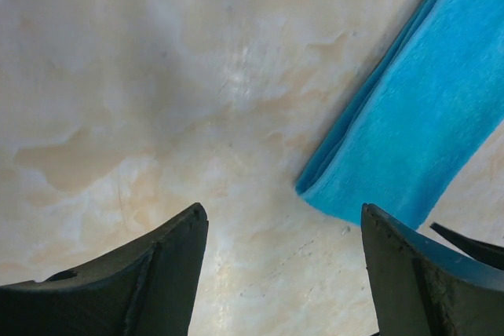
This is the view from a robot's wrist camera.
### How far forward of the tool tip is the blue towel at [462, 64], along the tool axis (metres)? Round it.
That'd be 0.13 metres.

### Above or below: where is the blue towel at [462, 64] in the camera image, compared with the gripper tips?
In the camera image, the blue towel at [462, 64] is above the gripper tips.

